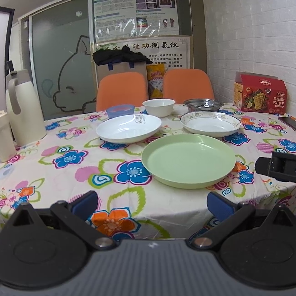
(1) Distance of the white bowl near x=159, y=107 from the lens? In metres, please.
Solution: 0.549 meters
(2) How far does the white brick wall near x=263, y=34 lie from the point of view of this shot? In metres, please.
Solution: 0.580 meters
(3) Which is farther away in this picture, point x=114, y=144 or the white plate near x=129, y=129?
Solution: the white plate near x=129, y=129
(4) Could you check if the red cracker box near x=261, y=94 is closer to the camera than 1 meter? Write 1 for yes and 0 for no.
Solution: 1
